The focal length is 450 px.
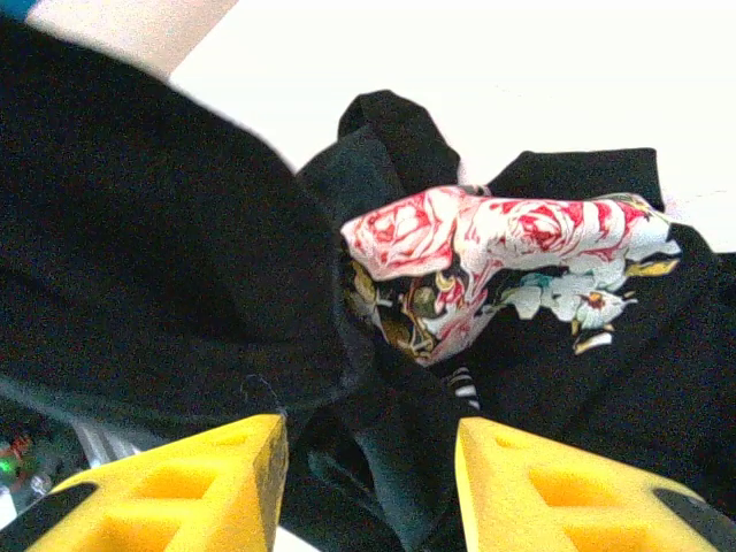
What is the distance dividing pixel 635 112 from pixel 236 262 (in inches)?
11.56

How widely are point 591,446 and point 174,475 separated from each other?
19.1 centimetres

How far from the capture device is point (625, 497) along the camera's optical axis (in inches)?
2.42

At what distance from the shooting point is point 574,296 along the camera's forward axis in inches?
8.71

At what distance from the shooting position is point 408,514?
0.174m

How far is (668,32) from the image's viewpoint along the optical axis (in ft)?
1.033

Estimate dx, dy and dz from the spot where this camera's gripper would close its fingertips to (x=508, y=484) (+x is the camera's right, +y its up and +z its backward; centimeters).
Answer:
(1.9, 0.4, 2.9)

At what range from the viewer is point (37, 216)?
0.121 metres

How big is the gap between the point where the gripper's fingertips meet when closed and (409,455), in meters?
0.086

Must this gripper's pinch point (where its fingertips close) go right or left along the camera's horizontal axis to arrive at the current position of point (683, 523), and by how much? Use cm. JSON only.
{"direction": "right", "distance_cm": 3.8}

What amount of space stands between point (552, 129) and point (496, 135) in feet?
0.130

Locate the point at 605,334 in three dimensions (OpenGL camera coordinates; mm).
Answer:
(107, -26, -201)

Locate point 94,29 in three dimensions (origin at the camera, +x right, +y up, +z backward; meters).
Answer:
(-0.346, 0.315, -0.571)

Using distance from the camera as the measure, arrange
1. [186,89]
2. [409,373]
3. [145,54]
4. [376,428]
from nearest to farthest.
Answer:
[376,428]
[409,373]
[186,89]
[145,54]

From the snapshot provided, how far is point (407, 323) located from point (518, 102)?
0.227 meters

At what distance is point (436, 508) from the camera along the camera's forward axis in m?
0.177

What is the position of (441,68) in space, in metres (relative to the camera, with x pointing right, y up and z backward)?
(0.065, 0.180, -0.390)

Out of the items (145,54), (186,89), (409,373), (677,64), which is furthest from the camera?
(145,54)

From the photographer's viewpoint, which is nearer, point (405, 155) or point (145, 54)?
point (405, 155)

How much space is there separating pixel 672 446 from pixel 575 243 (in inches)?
3.84

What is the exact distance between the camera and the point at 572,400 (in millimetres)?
203

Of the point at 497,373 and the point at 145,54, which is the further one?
the point at 145,54

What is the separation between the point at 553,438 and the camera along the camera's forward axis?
0.205m

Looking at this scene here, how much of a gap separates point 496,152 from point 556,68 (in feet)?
0.275

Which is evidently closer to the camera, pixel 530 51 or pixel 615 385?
pixel 615 385

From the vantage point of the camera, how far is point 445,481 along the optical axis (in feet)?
0.579

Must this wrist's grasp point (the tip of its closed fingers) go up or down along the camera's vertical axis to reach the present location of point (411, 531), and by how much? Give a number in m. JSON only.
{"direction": "down", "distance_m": 0.068}
